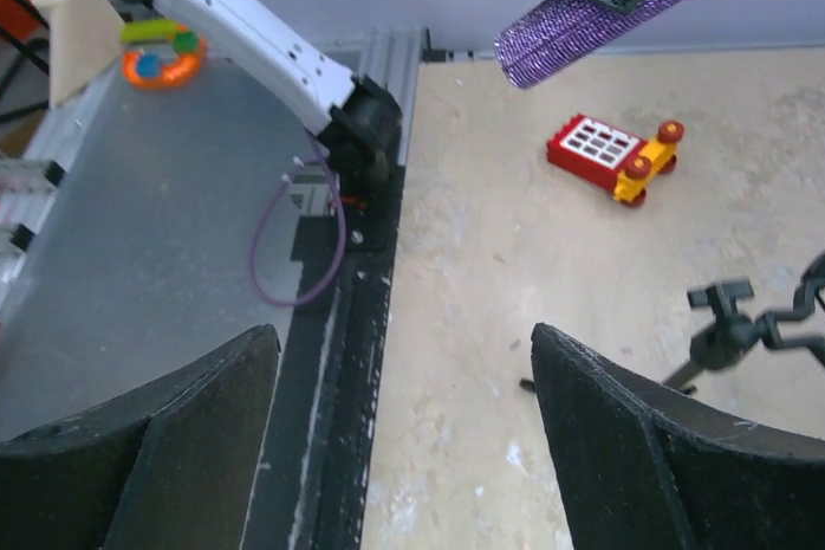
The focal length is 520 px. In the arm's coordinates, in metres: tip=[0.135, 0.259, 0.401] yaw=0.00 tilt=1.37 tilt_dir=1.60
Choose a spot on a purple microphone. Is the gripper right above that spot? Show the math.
Purple microphone: pixel (591, 12)
Going straight down, the gripper lands at: (461, 519)
Gap right in the picture ≈ 0.093 m
Gap up in the picture ≈ 0.190 m
Picture right, in the arm's axes = (cos(yaw), sin(yaw)) = (cos(0.00), sin(0.00)) = (1.000, 0.000)
Picture up, in the arm's axes = (-sin(yaw), cos(yaw)) = (0.000, 1.000)
Move = gap right · picture right + gap up · picture up = 0.093 · (1.000, 0.000) + 0.190 · (0.000, 1.000) = (0.093, 0.190) m
Target = tip + move = (0.135, 0.259) + (0.093, 0.190) = (0.228, 0.449) m
Length of the move = √(0.093² + 0.190²) = 0.212 m
Lined up (within 0.02 m)? 0.212 ≥ 0.02, so no
